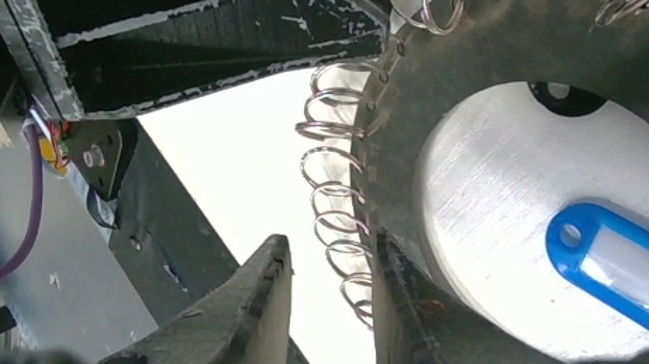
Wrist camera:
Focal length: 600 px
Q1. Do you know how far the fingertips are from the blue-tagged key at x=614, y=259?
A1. 2.7 inches

